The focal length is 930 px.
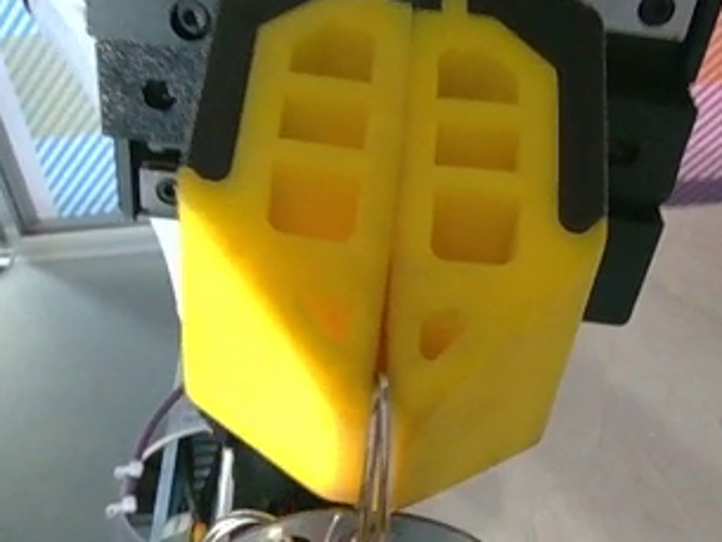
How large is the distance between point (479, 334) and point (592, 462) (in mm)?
479

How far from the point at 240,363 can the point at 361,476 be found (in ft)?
0.068

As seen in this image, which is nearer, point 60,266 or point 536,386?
point 536,386

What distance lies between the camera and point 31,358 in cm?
66.4

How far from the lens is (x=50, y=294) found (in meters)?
0.727

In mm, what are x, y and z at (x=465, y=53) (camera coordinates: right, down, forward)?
(13, -28, 123)

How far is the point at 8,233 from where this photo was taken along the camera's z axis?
2.595 ft

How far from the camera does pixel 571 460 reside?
1.809 feet

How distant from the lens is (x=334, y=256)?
10.3 cm

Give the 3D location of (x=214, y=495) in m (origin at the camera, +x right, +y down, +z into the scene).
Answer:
(-0.089, 0.136, 0.552)

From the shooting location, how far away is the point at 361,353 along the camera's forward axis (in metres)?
0.097

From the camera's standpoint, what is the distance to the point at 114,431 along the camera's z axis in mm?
600

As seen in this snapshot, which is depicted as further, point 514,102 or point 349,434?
point 514,102

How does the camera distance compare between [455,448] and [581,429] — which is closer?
[455,448]

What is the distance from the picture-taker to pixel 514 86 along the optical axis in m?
0.121

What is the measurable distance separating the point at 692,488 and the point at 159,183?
1.448 feet

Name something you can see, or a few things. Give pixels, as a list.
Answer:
- keyring [372, 479]

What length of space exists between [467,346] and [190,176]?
1.46 inches
